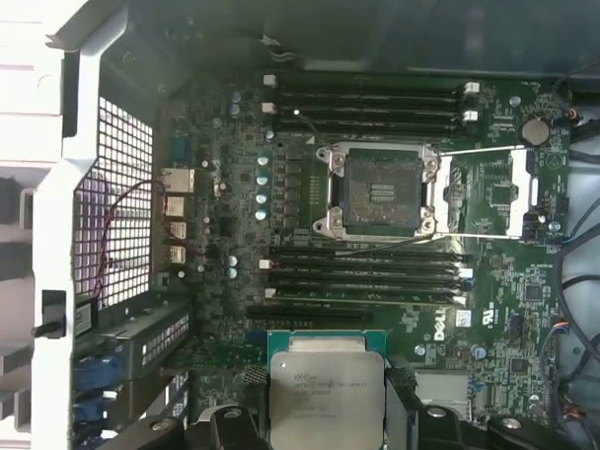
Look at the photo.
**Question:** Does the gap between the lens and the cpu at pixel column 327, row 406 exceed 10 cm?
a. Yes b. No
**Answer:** a

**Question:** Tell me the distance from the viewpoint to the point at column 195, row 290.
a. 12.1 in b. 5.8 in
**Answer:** a

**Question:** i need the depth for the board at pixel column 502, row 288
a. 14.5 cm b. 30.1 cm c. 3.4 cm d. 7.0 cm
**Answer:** b

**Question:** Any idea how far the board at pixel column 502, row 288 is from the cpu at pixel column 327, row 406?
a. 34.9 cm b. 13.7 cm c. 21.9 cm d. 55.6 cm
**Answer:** c

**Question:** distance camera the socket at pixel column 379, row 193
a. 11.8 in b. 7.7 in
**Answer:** a

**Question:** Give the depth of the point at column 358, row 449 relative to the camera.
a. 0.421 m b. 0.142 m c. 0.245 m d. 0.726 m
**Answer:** b

